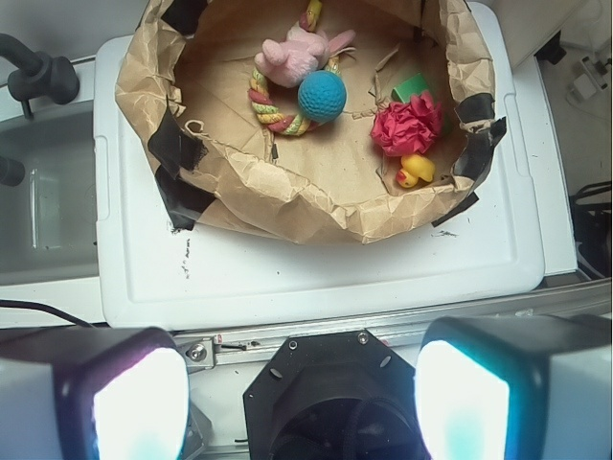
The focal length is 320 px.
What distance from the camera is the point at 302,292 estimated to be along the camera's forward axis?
0.28 meters

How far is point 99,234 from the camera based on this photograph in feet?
0.98

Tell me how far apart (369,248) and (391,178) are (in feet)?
0.22

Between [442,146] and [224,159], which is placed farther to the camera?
[442,146]

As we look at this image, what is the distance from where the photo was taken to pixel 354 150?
11.74 inches

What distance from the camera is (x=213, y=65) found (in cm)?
30.5

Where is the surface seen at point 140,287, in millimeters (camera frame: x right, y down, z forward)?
(-141, 49, 291)

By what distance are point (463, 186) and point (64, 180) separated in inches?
14.55

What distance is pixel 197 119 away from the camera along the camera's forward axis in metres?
0.30

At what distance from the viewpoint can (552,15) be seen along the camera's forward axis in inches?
8.74

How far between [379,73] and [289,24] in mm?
99

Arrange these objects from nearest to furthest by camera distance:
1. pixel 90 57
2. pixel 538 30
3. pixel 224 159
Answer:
pixel 224 159, pixel 538 30, pixel 90 57

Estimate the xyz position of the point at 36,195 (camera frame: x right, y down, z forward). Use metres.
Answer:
(-0.276, -0.043, 0.324)

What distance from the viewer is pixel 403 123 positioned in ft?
0.86

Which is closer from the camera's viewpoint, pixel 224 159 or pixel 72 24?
pixel 224 159

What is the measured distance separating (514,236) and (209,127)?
308 millimetres

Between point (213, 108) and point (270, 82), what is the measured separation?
0.06 meters

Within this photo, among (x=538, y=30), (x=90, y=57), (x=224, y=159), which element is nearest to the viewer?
(x=224, y=159)

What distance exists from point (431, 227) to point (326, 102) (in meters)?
0.15

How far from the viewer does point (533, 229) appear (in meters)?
0.29

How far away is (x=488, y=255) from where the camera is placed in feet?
0.94

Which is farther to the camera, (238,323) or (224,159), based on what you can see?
(238,323)

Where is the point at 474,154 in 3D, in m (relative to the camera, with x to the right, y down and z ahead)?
(0.102, -0.044, 0.170)
